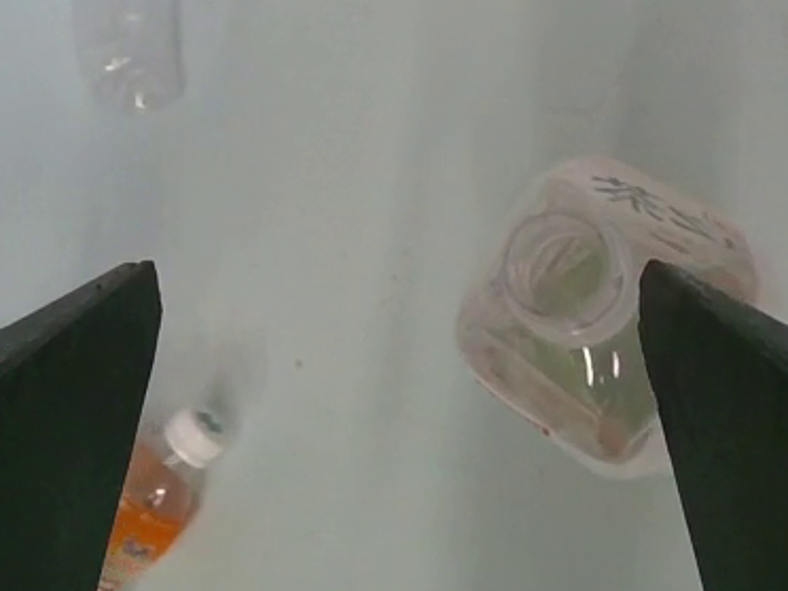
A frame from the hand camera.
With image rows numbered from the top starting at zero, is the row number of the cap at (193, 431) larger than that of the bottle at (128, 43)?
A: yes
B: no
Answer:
A: yes
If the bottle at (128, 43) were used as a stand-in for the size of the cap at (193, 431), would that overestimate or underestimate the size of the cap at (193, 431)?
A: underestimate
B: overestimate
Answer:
B: overestimate
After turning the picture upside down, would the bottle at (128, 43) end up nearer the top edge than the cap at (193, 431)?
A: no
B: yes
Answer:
A: no
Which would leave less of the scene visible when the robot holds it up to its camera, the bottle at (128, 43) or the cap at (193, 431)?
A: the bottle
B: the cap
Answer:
A: the bottle
